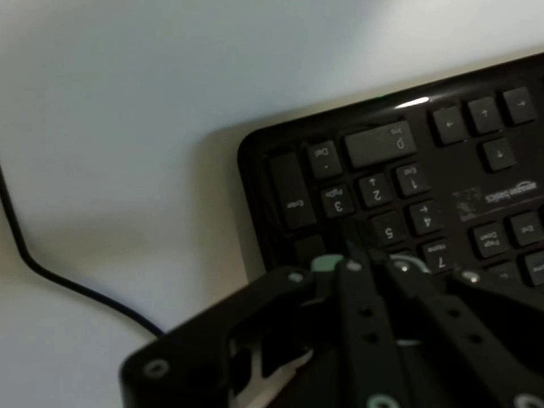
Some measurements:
Judging by eye, the keyboard at <498, 186> is 201 millimeters from the camera.
Relative to the camera, the point at <343, 46> sits at a depth of 218 millimeters.
The camera is separated from the point at <249, 251> by 208 millimeters.
The image puts the point at <173, 96> at a depth of 210 millimeters.
Measured from the camera, the point at <515, 119> is 203 millimeters away.
